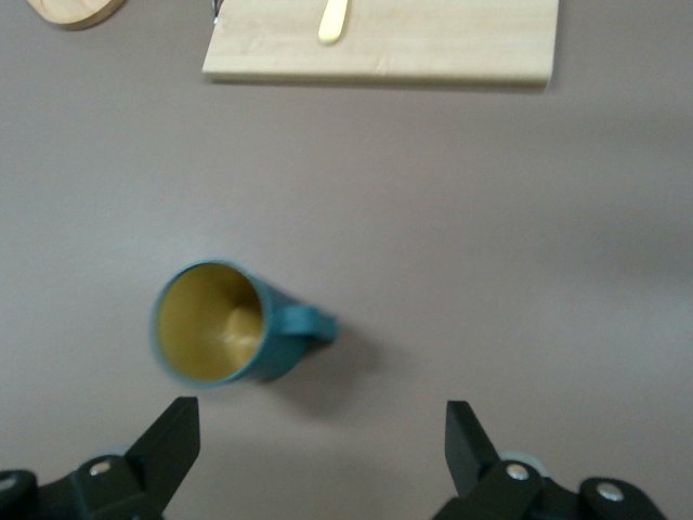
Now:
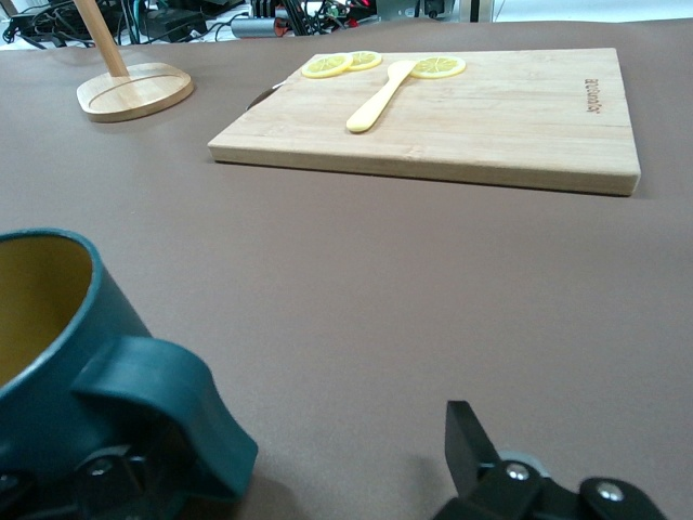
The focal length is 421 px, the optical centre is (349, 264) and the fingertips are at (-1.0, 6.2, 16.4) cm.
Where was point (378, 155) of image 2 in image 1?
[352, 72]
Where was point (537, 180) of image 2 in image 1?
[478, 84]
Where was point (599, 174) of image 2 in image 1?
[522, 79]
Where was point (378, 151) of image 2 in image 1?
[352, 67]
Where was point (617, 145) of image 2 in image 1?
[540, 44]
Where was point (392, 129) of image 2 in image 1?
[359, 34]
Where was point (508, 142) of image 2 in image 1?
[456, 45]
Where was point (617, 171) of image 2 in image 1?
[536, 74]
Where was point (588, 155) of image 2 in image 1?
[517, 56]
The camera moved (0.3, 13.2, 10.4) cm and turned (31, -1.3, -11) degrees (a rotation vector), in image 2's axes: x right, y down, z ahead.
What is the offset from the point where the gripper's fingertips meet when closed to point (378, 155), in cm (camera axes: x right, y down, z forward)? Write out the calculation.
In image 1: (352, 72)
Lens distortion: small
Without the rotation = (352, 72) rotated by (-31, 1.3, 11) degrees = (374, 315)
Parallax in y = 315 - 155 = 160 px
Pixels from centre = 315 - 264 = 51 px
Depth = (focal length * move down - pixels from centre * move ahead) / parallax = (421 * 13.2 - 51 * 10.4) / 160 = (5557.2 - 530.4) / 160 = 5026.8 / 160 = 31.4 cm
Right of the camera = (x - centre x) * depth / focal length = (378 - 349) * 31.4 / 421 = 2.2 cm
Down from the camera = (y - centre y) * depth / focal length = (155 - 264) * 31.4 / 421 = -8.1 cm
Offset = (right, down, depth) - fingertips = (2.2, -8.1, 31.4) - (-1.0, 6.2, 16.4) = (3.2, -14.3, 15.0) cm
Between the fingers? no
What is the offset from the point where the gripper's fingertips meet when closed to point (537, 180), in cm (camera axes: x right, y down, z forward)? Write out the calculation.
In image 1: (478, 84)
Lens distortion: small
Without the rotation = (478, 84) rotated by (-31, 1.3, 11) degrees = (490, 347)
Parallax in y = 347 - 180 = 167 px
Pixels from centre = 347 - 264 = 83 px
Depth = (focal length * move down - pixels from centre * move ahead) / parallax = (421 * 13.2 - 83 * 10.4) / 167 = (5557.2 - 863.2) / 167 = 4694 / 167 = 28.1 cm
Right of the camera = (x - centre x) * depth / focal length = (537 - 349) * 28.1 / 421 = 12.5 cm
Down from the camera = (y - centre y) * depth / focal length = (180 - 264) * 28.1 / 421 = -5.6 cm
Offset = (right, down, depth) - fingertips = (12.5, -5.6, 28.1) - (-1.0, 6.2, 16.4) = (13.5, -11.8, 11.7) cm
Between the fingers? no
